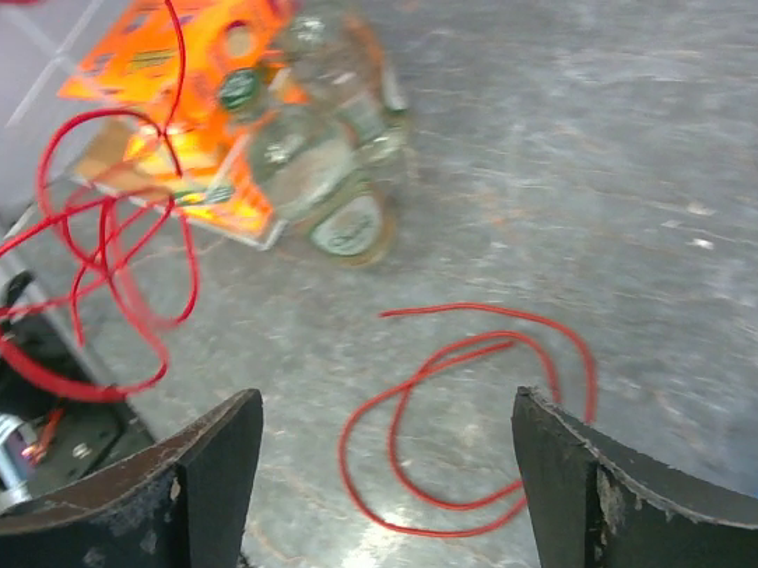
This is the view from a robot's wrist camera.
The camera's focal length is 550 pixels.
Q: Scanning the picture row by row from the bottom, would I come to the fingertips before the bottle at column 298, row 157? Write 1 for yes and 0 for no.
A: 1.
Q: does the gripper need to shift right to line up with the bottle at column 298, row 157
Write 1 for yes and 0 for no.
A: 0
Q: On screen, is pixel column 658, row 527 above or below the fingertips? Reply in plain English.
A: Pixel column 658, row 527 appears below the fingertips in the image.
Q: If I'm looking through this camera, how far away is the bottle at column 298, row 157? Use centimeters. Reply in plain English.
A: The depth at the bottle at column 298, row 157 is 32.1 cm.
